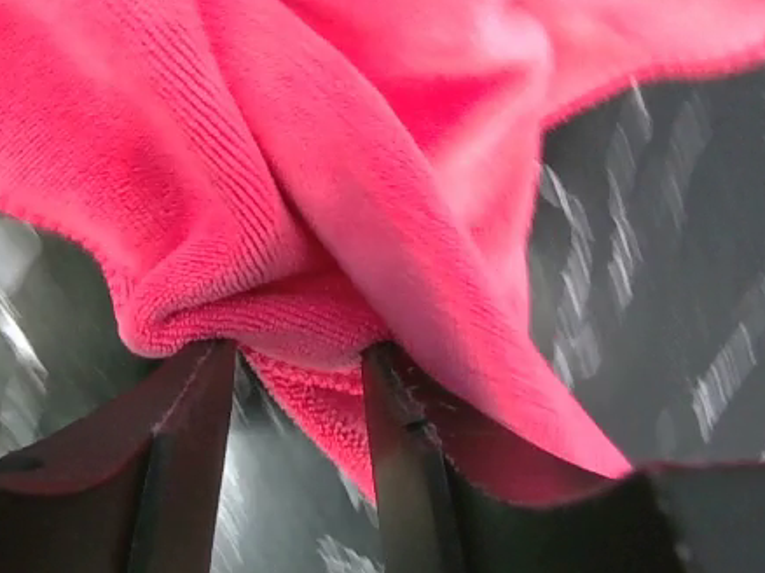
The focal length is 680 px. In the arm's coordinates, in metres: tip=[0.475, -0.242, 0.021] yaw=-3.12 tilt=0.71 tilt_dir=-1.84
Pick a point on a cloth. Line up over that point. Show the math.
Cloth: at (269, 67)
Where the gripper would land: (296, 349)
Gap right in the picture ≈ -0.009 m
Gap up in the picture ≈ 0.058 m
Picture right, in the arm's axes = (cos(yaw), sin(yaw)) = (cos(-3.12), sin(-3.12)) = (-1.000, -0.022)
Picture up, in the arm's axes = (-sin(yaw), cos(yaw)) = (0.022, -1.000)
Move = gap right * picture right + gap up * picture up = -0.009 * (-1.000, -0.022) + 0.058 * (0.022, -1.000) = (0.010, -0.058) m
Target = tip + move = (0.475, -0.242) + (0.010, -0.058) = (0.485, -0.300) m
Length of the move = sqrt(0.010^2 + (-0.058)^2) = 0.059 m
Lined up before moving (within 0.02 m)? 0.059 >= 0.02, so no
